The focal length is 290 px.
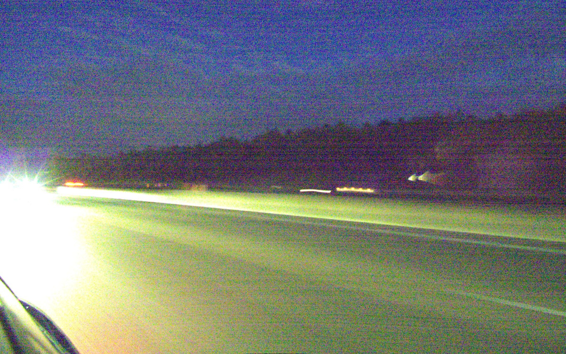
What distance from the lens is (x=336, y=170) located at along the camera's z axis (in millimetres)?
40205

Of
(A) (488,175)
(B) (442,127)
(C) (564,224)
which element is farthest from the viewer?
(B) (442,127)

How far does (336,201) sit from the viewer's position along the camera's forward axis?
10489 mm

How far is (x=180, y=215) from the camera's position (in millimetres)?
12283

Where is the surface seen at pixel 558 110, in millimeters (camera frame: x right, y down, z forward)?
(24561, -5613, 25777)

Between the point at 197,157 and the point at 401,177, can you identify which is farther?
the point at 197,157

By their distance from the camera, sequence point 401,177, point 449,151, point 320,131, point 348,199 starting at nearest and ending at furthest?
point 348,199
point 449,151
point 401,177
point 320,131

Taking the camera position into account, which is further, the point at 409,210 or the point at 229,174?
the point at 229,174

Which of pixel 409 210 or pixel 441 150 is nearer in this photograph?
pixel 409 210

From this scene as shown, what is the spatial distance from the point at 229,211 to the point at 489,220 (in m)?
9.66

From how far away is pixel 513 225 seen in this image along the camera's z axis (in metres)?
7.17

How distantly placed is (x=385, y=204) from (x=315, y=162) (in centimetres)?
3390

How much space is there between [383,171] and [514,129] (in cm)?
1295

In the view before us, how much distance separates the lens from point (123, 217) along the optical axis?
11863mm

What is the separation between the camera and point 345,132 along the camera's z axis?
1706 inches

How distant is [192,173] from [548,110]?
177ft

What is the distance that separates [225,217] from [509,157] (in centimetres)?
2903

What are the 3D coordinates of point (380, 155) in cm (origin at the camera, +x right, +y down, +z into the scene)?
(1294, -251, 3725)

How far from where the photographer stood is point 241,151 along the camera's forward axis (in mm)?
55864

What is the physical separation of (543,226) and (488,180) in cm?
2386

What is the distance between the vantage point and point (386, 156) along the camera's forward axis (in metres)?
36.8

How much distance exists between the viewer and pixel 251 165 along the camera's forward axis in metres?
49.3

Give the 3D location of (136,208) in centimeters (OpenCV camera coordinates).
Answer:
(-762, 168, 1582)
